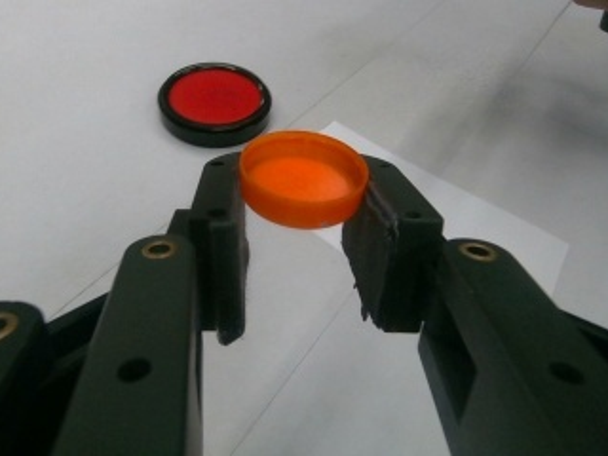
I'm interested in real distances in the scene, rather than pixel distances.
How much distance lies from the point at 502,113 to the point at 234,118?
0.191 metres

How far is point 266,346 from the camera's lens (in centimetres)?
17.3

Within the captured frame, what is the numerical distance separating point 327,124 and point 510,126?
0.129 meters

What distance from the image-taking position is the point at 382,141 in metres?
0.264

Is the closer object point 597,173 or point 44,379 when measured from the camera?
point 44,379

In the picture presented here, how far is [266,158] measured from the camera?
11.3 centimetres

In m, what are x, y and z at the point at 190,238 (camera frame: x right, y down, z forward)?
(-0.023, 0.002, 0.082)

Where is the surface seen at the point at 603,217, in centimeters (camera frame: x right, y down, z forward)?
(17.1, -0.6, 25.2)

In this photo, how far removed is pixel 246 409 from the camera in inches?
6.16

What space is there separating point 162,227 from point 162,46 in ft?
0.541

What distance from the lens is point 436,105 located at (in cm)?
29.5

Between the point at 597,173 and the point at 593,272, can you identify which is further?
the point at 597,173

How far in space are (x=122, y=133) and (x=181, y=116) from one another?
0.037 metres

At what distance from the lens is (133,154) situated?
0.225 m

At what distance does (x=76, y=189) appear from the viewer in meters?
0.205

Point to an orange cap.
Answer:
(303,177)

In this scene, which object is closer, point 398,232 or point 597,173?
point 398,232

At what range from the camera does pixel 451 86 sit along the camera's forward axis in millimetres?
312
